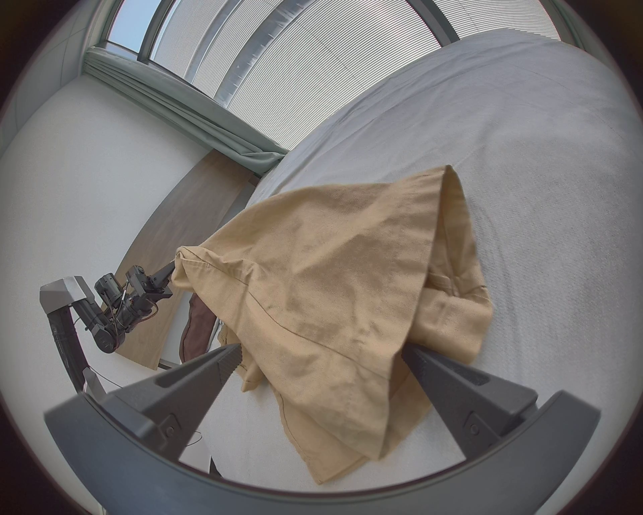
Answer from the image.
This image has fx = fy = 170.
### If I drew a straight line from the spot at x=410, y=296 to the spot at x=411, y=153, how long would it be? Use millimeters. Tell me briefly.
The 3D distance between the spot at x=410, y=296 and the spot at x=411, y=153 comes to 201 millimeters.

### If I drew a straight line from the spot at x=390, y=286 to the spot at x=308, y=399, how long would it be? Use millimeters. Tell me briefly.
The 3D distance between the spot at x=390, y=286 and the spot at x=308, y=399 comes to 80 millimeters.

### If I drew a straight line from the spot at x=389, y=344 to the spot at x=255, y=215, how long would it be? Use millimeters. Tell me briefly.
The 3D distance between the spot at x=389, y=344 and the spot at x=255, y=215 comes to 236 millimeters.

